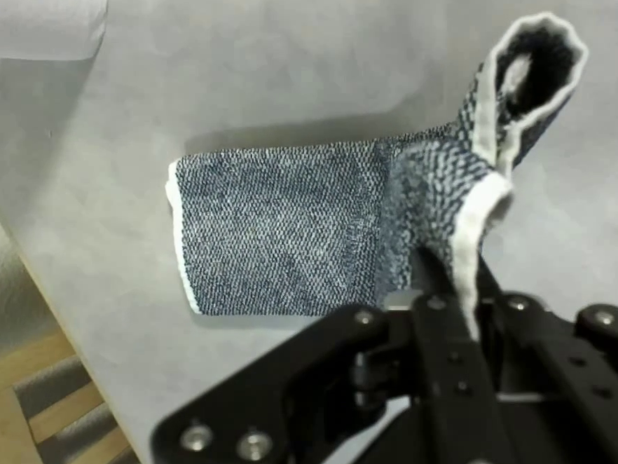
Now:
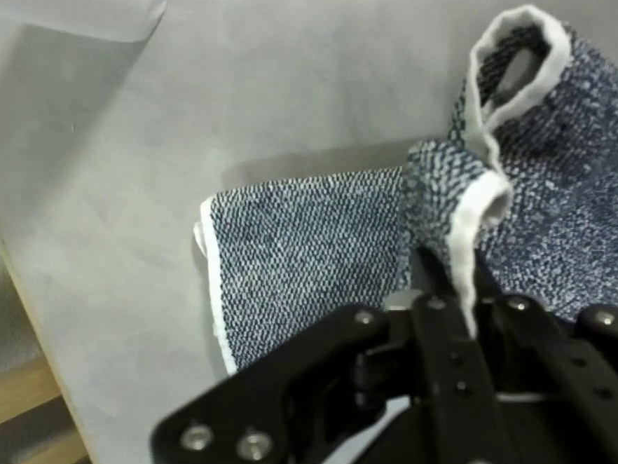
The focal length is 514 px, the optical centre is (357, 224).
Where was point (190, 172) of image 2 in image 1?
[143, 157]
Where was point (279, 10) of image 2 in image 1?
[191, 19]
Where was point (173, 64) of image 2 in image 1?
[117, 73]
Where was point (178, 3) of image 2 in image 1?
[113, 24]
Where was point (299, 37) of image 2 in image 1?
[209, 38]
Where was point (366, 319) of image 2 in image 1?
on the gripper
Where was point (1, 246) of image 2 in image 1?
[11, 237]
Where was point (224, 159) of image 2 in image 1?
[168, 144]
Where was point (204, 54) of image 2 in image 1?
[139, 62]
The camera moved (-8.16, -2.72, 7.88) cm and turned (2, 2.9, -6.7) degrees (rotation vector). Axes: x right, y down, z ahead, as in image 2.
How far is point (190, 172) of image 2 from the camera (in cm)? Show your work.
Match in image 1: (143, 157)
Lens distortion: small
Without the rotation = (143, 157) rotated by (-2, -2.9, 6.7) degrees = (121, 147)
Shift in x = 121 - 190 = -69 px
Pixels from centre = 121 - 357 = -236 px
Depth = (focal length * move right - pixels from centre * move ahead) / shift = (514 * (-8.16) - (-236) * 7.88) / (-69) = (-4194.24 - (-1859.68)) / (-69) = -2334.56 / (-69) = 33.8 cm
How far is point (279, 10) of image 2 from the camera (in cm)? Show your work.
Match in image 1: (191, 19)
Lens distortion: small
Without the rotation = (191, 19) rotated by (-2, -2.9, 6.7) degrees = (189, 17)
Shift in x = 189 - 279 = -90 px
Pixels from centre = 189 - 357 = -168 px
Depth = (focal length * move right - pixels from centre * move ahead) / shift = (514 * (-8.16) - (-168) * 7.88) / (-90) = (-4194.24 - (-1323.84)) / (-90) = -2870.4 / (-90) = 31.9 cm
